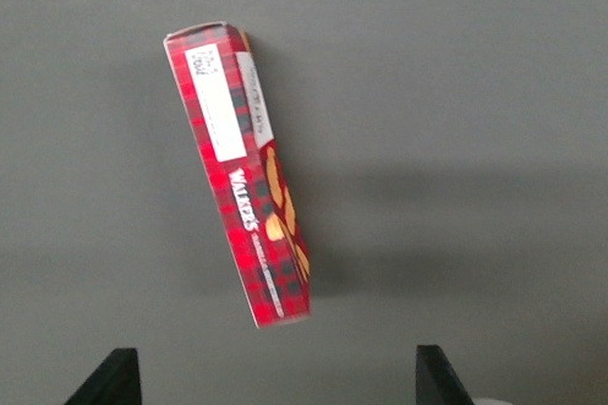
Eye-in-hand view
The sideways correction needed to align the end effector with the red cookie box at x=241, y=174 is 3.2 cm left.
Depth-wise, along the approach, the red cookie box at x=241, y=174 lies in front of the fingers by 16.3 cm.
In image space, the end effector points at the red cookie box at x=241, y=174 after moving up.
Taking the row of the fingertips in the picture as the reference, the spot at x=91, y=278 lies above it.
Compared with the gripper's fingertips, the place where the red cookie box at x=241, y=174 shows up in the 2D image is higher.
